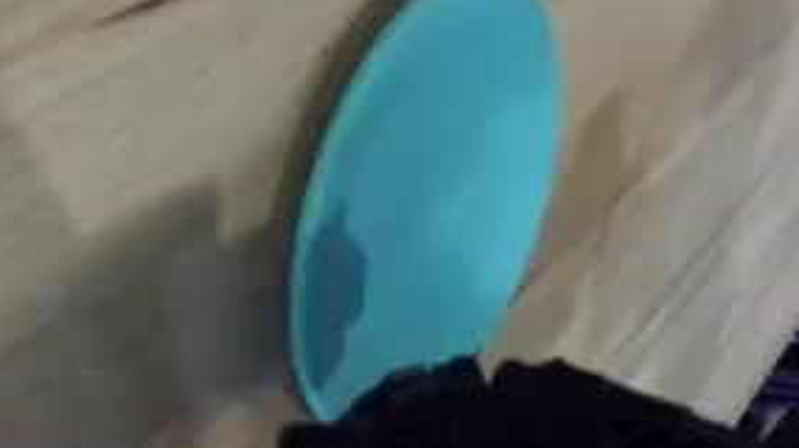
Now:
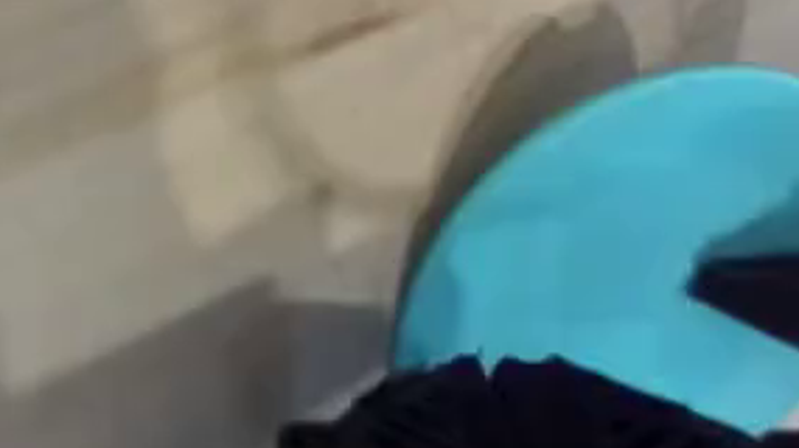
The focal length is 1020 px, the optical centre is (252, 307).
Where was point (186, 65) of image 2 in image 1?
[1, 30]
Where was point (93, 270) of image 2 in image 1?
out of view
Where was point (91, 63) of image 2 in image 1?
out of view
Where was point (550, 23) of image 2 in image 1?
out of view
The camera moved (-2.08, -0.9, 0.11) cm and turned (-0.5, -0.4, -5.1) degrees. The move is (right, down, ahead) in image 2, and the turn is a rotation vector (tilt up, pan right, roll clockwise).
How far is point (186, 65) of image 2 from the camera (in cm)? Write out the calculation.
In image 1: (1, 30)
Lens distortion: small
With the camera's turn undone = (1, 30) rotated by (0.5, 0.4, 5.1) degrees = (34, 0)
Shift in x = 34 − 186 = -152 px
Pixels from centre = 34 − 252 = -218 px
Depth = (focal length × move right − pixels from centre × move ahead) ÷ shift = (1020 × (-2.08) − (-218) × 0.11) ÷ (-152) = (-2121.6 − (-23.98)) ÷ (-152) = -2097.62 ÷ (-152) = 13.8 cm
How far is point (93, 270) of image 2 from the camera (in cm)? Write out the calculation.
In image 1: out of view, so can't triangulate
Estimated depth ≈ 14.0 cm
